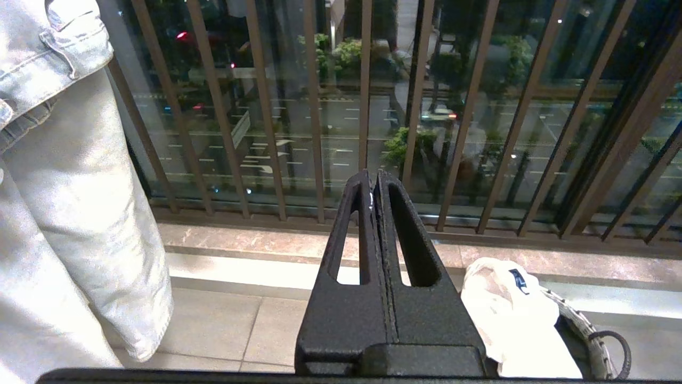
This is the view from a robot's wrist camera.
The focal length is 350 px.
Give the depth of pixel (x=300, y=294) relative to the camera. 122.6 centimetres
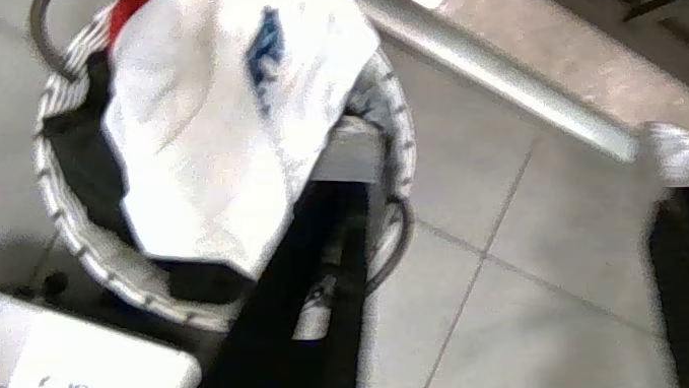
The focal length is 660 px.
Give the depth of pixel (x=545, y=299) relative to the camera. 115.6 centimetres
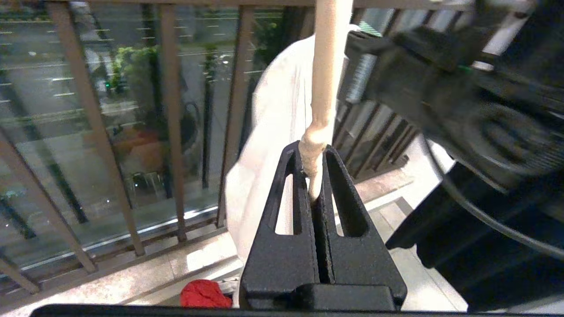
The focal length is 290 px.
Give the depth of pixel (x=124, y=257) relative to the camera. 83.8 centimetres
